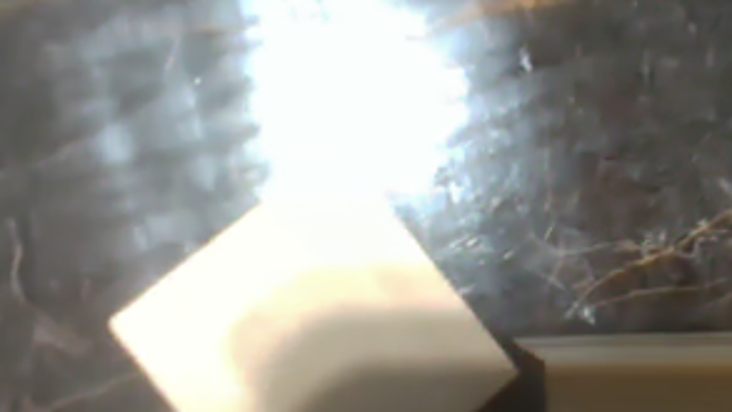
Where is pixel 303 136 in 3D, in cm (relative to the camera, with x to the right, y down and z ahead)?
(-1.3, -1.5, 23.8)

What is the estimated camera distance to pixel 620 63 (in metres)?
0.239

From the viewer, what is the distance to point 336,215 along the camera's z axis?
0.191 m

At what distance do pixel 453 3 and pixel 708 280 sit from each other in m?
0.081

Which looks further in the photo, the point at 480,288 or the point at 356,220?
the point at 480,288

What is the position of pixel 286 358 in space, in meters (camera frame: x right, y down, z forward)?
(-0.013, 0.025, 0.189)

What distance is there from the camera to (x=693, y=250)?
0.239 meters

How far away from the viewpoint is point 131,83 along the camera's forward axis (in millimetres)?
238

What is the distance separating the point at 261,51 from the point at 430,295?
2.96 inches

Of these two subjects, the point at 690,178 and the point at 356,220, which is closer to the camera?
the point at 356,220

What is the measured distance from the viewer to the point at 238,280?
190 millimetres

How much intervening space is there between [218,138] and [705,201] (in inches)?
4.11

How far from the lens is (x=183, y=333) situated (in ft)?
0.622

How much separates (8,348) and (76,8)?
7.0 cm

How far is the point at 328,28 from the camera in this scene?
0.783ft

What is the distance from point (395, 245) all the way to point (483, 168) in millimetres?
54

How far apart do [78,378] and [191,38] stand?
73 mm

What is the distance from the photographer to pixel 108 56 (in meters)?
0.238

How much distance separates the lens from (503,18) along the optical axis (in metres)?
0.239

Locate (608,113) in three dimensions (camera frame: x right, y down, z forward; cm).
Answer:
(5.2, -2.0, 23.9)

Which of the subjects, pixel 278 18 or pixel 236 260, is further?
pixel 278 18
